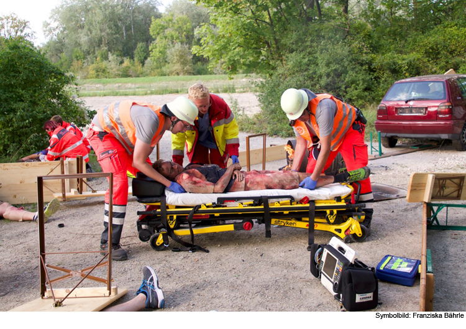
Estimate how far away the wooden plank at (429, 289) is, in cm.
289.6
